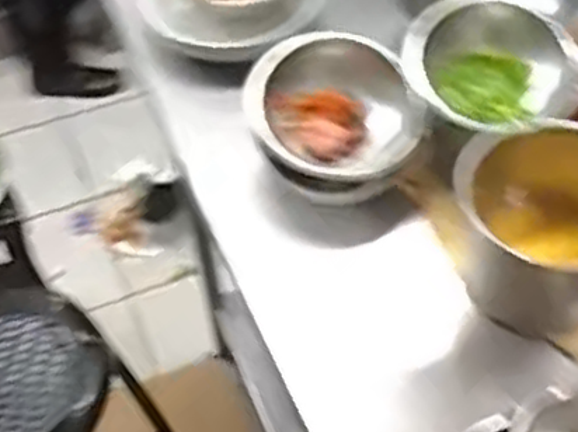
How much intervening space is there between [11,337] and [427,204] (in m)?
0.76

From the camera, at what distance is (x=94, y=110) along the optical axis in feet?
7.61

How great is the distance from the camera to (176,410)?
6.182 feet

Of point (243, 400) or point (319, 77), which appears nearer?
point (319, 77)

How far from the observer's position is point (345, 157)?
0.97 meters

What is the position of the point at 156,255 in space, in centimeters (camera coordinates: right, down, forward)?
(-29.0, 8.7, 205.9)

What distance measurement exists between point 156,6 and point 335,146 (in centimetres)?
34.8

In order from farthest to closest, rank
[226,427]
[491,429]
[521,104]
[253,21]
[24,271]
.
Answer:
[226,427], [24,271], [253,21], [521,104], [491,429]

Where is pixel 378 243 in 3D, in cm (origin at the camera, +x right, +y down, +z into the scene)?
(9.5, 2.9, 99.2)

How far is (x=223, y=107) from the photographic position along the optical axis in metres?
1.12

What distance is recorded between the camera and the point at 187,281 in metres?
2.03

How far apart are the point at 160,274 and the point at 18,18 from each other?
1.02 metres

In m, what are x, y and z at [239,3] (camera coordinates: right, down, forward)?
(-0.061, -0.262, 1.141)

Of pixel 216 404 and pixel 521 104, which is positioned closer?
pixel 521 104

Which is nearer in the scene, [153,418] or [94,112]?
[153,418]

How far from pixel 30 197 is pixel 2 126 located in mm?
337

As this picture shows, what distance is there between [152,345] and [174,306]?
0.09 meters

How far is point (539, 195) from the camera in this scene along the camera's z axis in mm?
906

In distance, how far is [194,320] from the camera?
2.02 m

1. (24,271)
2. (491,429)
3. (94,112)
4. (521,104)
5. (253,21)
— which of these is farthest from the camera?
(94,112)

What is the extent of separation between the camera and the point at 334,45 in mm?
970

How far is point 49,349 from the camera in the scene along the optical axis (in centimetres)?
142.1

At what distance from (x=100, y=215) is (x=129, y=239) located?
9.1cm
